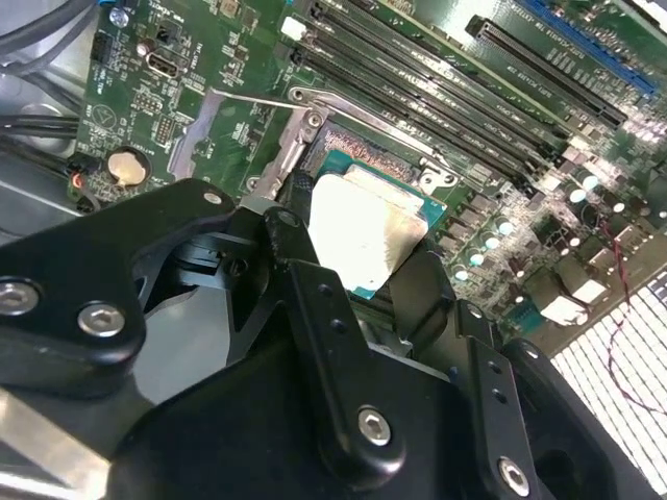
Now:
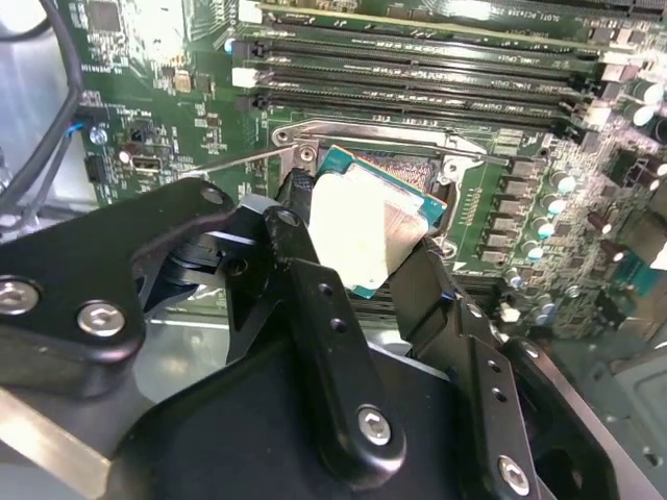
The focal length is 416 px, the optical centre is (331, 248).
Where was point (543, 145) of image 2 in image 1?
[501, 190]
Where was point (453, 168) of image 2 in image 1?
[428, 181]
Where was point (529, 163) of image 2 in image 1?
[486, 200]
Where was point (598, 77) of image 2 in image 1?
[560, 153]
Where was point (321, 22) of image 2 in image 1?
[380, 13]
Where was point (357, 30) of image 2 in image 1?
[403, 34]
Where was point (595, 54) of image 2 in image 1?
[567, 134]
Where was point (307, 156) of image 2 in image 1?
[315, 122]
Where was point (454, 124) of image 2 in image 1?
[443, 145]
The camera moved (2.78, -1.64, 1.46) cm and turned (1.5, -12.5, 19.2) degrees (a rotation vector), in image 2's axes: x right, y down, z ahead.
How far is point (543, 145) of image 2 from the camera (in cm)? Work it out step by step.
Same point in image 1: (501, 190)
Lens distortion: small
With the camera's turn undone = (501, 190) rotated by (-1.5, 12.5, -19.2) degrees = (584, 120)
Shift in x = 584 - 543 = 41 px
Pixels from centre = 584 - 331 = 253 px
Depth = (focal length × move right - pixels from centre × move ahead) / shift = (416 × 2.78 - 253 × 1.46) / 41 = (1156.48 - 369.38) / 41 = 787.1 / 41 = 19.2 cm
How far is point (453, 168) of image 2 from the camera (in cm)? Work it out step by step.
Same point in image 1: (428, 181)
Lens distortion: small
With the camera's turn undone = (428, 181) rotated by (-1.5, 12.5, -19.2) degrees = (499, 142)
Shift in x = 499 - 453 = 46 px
Pixels from centre = 499 - 331 = 168 px
Depth = (focal length × move right - pixels from centre × move ahead) / shift = (416 × 2.78 - 168 × 1.46) / 46 = (1156.48 - 245.28) / 46 = 911.2 / 46 = 19.8 cm
